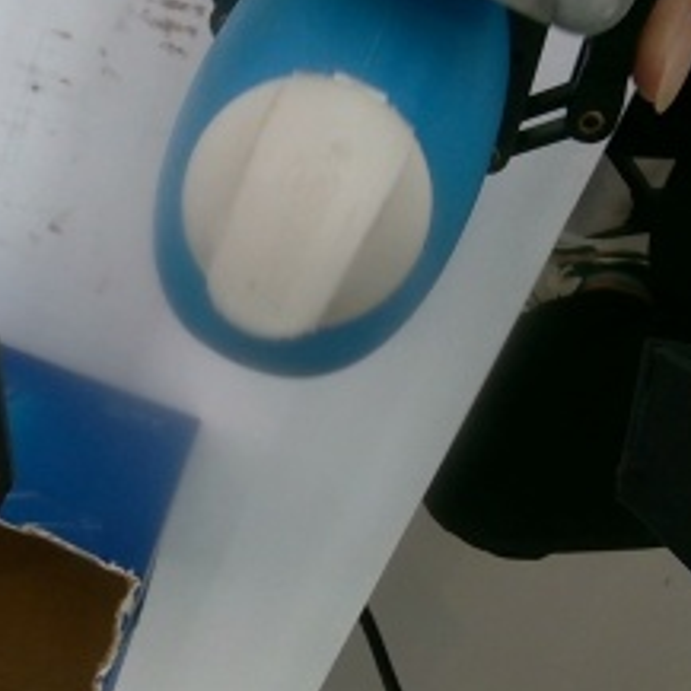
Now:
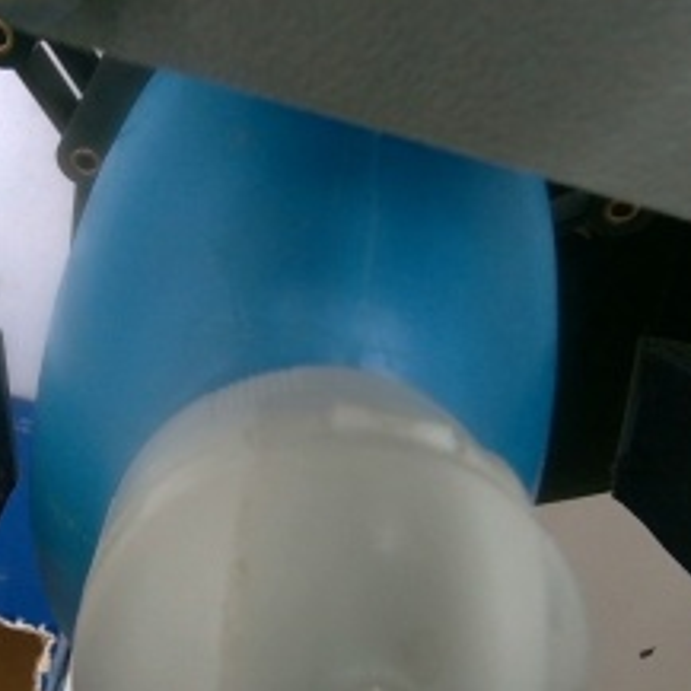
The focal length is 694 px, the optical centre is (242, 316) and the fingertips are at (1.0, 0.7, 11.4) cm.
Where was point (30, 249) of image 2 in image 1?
[134, 252]
